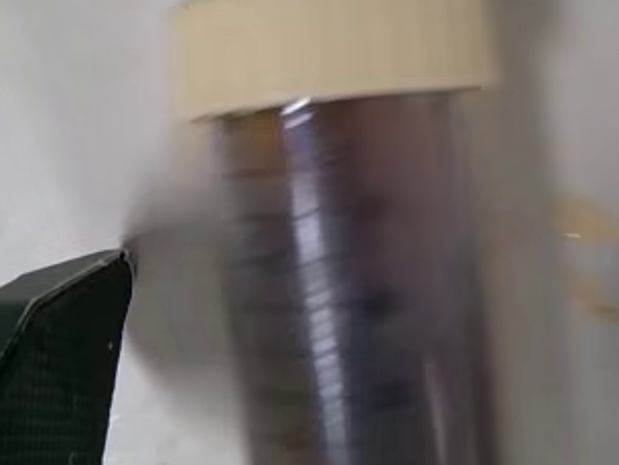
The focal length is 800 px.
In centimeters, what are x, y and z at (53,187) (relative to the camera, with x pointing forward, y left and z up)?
(10.6, 3.3, 0.6)

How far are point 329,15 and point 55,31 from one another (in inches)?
1.72

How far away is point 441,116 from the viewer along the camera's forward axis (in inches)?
3.13

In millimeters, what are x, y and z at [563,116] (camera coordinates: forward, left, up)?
(98, -32, 14)

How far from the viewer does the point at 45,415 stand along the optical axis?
7.4cm

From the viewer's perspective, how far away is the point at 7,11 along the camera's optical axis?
10.2cm

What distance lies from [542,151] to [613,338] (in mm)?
26

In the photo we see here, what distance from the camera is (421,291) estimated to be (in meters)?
0.08

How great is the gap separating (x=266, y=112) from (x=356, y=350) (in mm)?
25

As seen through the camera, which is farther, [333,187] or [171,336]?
[171,336]

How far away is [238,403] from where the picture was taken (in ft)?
0.35

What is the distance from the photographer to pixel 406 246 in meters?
0.08

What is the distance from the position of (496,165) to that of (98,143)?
0.168 ft

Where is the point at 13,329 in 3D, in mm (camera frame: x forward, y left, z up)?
(71, 26, -8)

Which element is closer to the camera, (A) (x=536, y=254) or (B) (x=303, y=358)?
(B) (x=303, y=358)

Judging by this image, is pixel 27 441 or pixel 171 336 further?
pixel 171 336

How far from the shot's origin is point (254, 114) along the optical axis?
3.16 inches

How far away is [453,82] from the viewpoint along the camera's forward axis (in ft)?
0.26

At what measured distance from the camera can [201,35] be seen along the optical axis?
8.1 cm

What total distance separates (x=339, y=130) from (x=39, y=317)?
33 mm
